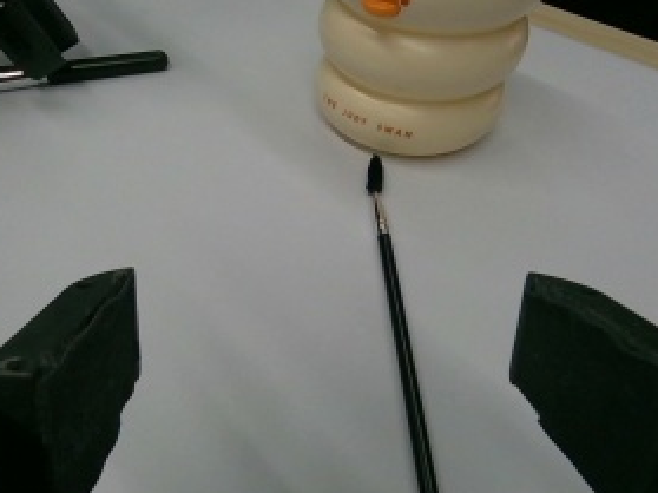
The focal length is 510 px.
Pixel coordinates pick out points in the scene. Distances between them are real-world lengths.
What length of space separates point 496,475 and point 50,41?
0.294 meters

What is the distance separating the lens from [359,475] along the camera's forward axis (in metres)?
0.162

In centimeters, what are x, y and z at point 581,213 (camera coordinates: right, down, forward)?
(11.6, -1.5, 25.0)

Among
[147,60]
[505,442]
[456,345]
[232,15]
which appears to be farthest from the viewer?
[232,15]

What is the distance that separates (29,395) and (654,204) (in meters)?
0.278

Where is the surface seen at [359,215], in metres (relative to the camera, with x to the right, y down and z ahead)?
(0.013, -0.014, 0.240)

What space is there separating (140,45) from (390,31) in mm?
195

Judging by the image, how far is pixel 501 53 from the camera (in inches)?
9.36

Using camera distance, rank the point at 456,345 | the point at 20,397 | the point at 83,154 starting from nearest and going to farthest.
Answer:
the point at 20,397
the point at 456,345
the point at 83,154

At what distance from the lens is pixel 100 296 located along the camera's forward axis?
0.262 feet

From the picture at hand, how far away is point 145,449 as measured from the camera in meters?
0.161

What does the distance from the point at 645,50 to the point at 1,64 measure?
0.471 m

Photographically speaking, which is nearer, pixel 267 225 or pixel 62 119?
pixel 267 225

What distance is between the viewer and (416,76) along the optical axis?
0.765 feet

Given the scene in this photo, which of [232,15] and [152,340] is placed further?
[232,15]

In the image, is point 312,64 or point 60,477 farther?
point 312,64

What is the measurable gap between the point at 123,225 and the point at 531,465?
0.611ft

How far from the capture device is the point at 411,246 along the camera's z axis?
0.753 feet

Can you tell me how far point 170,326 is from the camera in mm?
192

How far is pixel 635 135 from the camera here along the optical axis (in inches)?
11.69

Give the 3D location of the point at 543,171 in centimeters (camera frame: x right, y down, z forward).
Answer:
(10.7, -3.8, 27.0)

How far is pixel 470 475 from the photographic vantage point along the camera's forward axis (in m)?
0.165

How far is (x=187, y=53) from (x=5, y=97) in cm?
11.6
